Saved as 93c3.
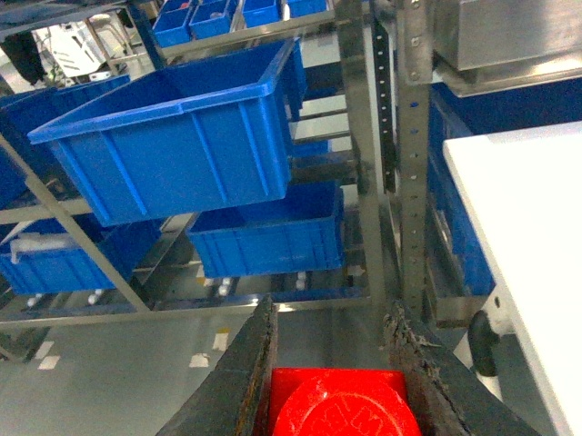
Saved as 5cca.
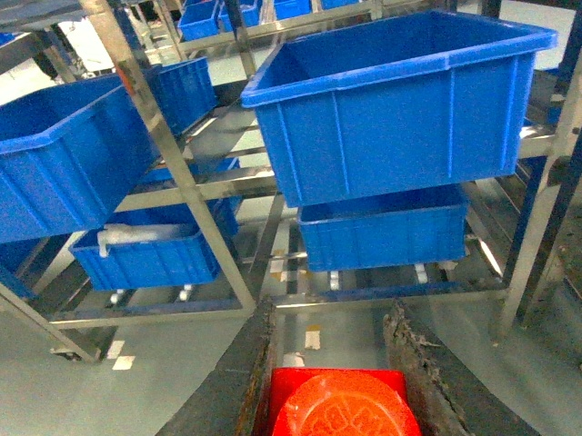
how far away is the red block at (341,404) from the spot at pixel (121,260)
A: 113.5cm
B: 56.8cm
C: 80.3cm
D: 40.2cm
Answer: A
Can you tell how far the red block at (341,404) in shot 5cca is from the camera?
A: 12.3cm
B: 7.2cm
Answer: B
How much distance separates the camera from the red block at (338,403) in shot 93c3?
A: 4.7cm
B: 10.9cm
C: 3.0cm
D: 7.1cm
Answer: D
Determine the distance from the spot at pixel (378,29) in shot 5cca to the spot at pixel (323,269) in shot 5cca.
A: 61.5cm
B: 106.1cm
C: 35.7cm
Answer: A
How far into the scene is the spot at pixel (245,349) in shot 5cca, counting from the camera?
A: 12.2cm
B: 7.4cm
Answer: B
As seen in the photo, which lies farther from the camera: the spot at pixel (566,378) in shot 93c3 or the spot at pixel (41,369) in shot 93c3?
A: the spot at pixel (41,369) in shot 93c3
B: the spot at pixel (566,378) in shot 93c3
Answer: A
